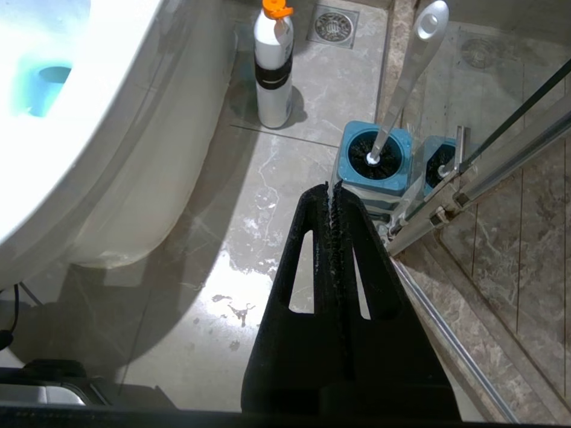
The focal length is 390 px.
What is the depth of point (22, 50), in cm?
49.5
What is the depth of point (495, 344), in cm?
61.7
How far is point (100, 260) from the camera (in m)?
0.617
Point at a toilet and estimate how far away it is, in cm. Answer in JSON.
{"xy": [172, 153], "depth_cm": 62.0}
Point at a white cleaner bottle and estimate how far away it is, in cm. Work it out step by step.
Position in the image: (273, 66)
Opposite edges: (255, 64), (292, 64)
Apparent span = 292 - 255 = 37 px
Real span: about 5.8 cm
Distance = focal length * real span / apparent span = 390 * 5.8 / 37 = 61.1 cm
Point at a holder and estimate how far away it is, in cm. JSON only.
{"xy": [375, 160], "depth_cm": 56.0}
